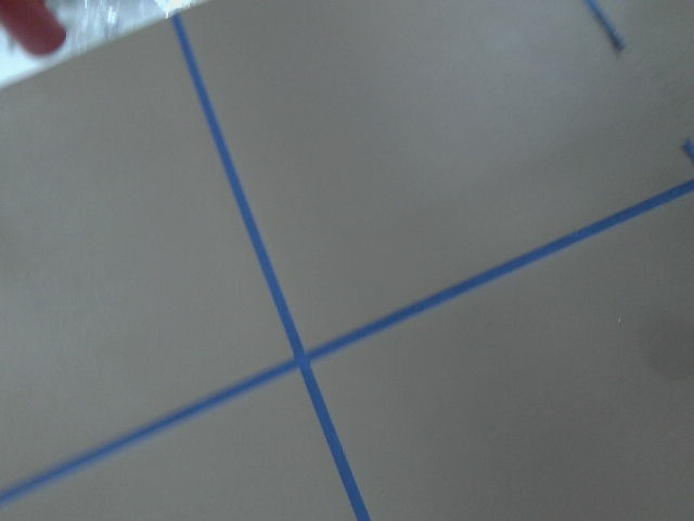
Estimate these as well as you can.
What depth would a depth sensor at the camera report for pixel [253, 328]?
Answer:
approximately 45.2 cm
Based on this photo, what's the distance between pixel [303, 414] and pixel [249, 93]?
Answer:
approximately 32.2 cm
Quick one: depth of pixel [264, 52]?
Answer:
approximately 53.1 cm
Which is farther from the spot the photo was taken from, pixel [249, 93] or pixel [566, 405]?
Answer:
pixel [249, 93]
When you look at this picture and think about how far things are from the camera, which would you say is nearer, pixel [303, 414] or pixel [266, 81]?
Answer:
pixel [303, 414]
